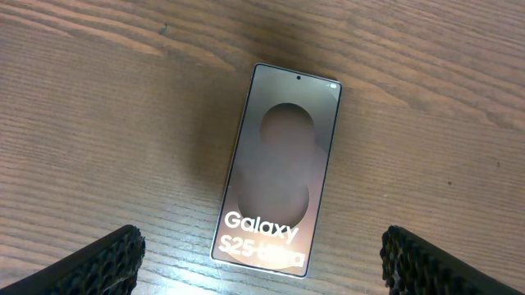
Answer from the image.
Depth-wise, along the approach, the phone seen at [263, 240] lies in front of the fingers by 8 centimeters.
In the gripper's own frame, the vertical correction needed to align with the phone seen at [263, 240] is 8 centimeters down.
